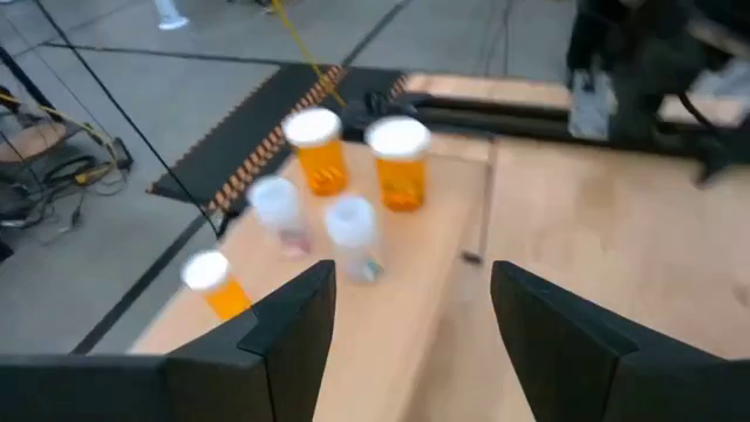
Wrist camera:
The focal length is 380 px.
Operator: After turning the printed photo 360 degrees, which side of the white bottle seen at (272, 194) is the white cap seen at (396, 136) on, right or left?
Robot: Right
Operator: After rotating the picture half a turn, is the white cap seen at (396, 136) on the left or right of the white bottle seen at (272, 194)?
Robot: Left
